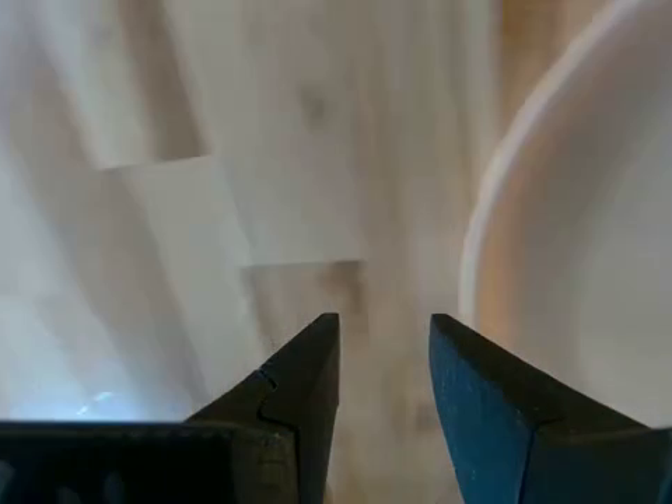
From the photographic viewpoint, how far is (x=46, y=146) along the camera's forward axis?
0.163 m

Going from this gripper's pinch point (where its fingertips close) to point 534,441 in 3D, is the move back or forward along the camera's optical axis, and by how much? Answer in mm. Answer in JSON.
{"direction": "back", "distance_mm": 50}

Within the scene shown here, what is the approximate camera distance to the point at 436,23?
116 millimetres

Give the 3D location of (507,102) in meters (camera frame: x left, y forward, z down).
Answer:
(-0.046, 0.119, -0.040)

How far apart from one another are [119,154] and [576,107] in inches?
5.61

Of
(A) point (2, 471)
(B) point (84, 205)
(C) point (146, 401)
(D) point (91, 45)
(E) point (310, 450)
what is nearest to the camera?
(A) point (2, 471)

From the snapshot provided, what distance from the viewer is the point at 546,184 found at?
0.410 ft

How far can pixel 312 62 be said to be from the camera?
0.128 metres

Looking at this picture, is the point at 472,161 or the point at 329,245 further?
the point at 329,245

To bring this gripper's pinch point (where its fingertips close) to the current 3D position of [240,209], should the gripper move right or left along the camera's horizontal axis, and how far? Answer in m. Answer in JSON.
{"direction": "left", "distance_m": 0.045}

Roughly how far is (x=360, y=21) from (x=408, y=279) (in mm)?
78

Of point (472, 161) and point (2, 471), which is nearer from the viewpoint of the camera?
point (2, 471)

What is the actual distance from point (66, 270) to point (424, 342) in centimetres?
14.5

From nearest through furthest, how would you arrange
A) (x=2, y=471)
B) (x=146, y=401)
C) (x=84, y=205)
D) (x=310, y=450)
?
1. (x=2, y=471)
2. (x=310, y=450)
3. (x=84, y=205)
4. (x=146, y=401)

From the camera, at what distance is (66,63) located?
14.8 centimetres

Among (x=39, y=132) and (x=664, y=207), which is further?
(x=39, y=132)

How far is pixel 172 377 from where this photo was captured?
0.196 m

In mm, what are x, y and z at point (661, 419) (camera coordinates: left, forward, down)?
(-108, 146, 56)

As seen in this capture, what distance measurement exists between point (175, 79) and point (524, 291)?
0.415 ft

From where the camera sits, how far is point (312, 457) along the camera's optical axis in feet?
0.217

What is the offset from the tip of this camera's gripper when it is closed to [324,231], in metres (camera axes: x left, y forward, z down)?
(0.017, 0.040, -0.027)

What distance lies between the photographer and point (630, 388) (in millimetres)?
144

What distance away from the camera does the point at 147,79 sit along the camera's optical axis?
0.143 metres

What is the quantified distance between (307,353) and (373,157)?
7.3 centimetres

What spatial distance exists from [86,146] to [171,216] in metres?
0.037

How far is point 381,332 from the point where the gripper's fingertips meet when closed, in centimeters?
5.1

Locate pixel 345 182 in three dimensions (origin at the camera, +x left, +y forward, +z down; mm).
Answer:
(-3, 140, -21)
